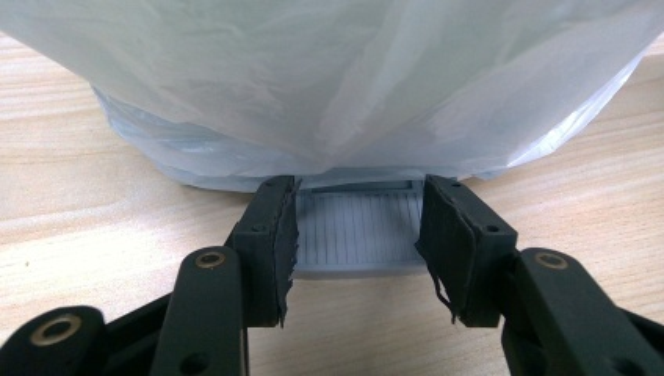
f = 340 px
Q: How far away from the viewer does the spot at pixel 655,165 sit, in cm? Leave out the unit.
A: 15.6
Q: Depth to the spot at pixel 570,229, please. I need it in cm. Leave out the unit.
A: 13.6
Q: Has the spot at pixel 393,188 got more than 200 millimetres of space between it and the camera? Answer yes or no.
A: no
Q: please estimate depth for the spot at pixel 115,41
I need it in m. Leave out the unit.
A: 0.071
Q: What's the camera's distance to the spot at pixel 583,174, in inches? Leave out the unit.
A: 6.0
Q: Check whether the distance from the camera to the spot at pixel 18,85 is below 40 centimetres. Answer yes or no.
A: yes
